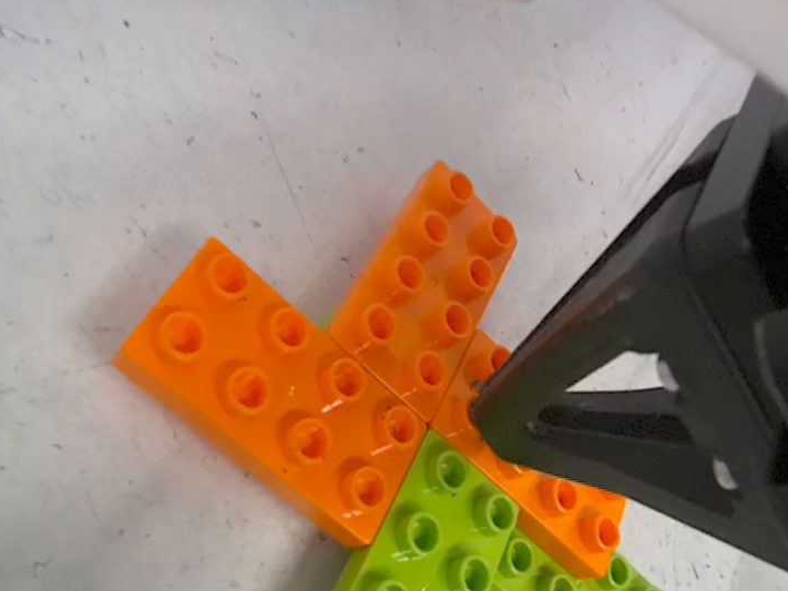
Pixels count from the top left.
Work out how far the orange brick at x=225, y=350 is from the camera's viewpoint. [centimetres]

Approx. 14.7 centimetres

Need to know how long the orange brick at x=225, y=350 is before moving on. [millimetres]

Approx. 61 millimetres

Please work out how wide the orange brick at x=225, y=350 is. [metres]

Approx. 0.031 metres

